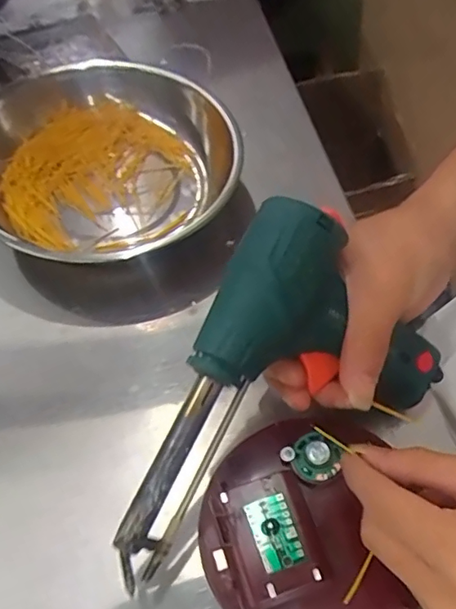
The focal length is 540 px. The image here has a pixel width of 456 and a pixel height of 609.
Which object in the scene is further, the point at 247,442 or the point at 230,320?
the point at 247,442

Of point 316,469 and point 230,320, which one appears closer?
point 230,320

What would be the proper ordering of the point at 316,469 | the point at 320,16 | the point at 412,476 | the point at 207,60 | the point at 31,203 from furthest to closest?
1. the point at 320,16
2. the point at 207,60
3. the point at 31,203
4. the point at 316,469
5. the point at 412,476

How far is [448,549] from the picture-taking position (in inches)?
7.27

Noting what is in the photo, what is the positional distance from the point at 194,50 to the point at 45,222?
24.4 centimetres

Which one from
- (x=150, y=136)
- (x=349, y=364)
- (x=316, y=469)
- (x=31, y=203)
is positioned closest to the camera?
(x=349, y=364)

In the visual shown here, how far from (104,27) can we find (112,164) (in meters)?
0.167

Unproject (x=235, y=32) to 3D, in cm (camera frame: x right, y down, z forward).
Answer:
(0.9, -25.2, 55.6)

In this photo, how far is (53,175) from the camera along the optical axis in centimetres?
42.9

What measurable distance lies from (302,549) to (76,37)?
0.468 metres

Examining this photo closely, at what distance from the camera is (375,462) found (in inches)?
9.48

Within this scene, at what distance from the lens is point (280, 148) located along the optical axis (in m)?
0.470

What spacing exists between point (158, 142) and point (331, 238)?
0.823 feet

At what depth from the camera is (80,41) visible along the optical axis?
0.517 m

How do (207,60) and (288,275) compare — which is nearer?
(288,275)

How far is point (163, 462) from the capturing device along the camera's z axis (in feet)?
0.757

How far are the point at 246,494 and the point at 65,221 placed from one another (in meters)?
0.244

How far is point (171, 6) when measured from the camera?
570mm

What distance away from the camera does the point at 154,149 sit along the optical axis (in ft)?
1.494

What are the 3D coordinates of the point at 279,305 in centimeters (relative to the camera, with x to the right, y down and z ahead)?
(2.3, 0.2, 23.8)

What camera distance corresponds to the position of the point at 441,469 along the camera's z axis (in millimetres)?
228

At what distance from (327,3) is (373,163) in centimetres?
49.9

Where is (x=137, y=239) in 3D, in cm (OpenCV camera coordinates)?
(-6.3, -4.3, 39.8)
